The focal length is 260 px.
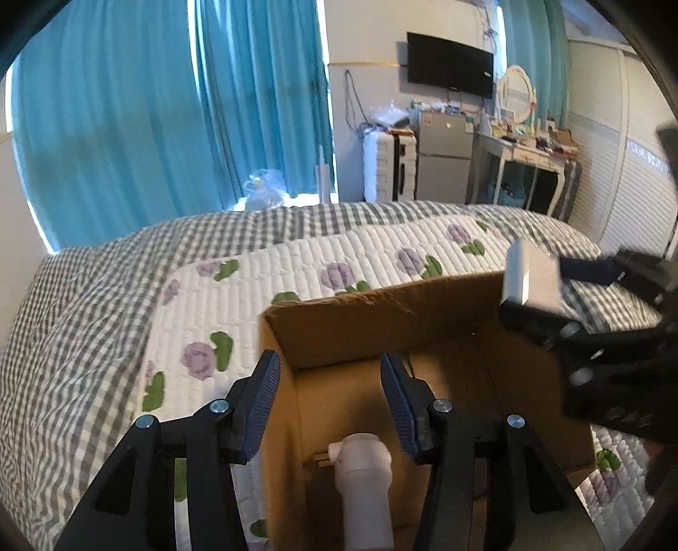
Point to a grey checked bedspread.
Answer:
[85,297]

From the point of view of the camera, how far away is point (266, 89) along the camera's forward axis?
1.474 m

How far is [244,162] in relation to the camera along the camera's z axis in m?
1.840

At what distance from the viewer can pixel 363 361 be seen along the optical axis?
0.825 feet

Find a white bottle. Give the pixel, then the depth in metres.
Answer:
(365, 479), 0.148 metres

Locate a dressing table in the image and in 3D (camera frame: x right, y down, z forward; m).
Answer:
(530, 153), at (1.428, -0.974, 1.240)

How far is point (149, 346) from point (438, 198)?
1842mm

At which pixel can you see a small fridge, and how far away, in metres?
[445, 157], 1.437 metres

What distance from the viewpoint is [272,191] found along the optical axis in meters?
1.418

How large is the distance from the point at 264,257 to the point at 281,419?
25.1 centimetres

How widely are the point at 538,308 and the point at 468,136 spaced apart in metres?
1.812

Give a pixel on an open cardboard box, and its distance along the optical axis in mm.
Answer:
[382, 305], 180 mm

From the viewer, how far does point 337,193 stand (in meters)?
2.030

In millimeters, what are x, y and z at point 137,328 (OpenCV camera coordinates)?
(-229, 46, 248)

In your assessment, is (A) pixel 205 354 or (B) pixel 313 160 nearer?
(A) pixel 205 354

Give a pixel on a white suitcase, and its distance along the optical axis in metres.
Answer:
(382,170), 1.491 metres

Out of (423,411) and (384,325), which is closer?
(423,411)

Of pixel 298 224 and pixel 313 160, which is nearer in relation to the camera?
pixel 298 224

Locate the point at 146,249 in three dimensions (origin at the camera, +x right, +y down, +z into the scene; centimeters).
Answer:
(-33.1, -7.5, 38.4)

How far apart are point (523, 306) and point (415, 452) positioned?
0.092 meters

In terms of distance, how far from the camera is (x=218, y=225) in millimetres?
423

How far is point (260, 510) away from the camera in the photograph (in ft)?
0.518

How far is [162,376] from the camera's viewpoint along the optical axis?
0.222 m
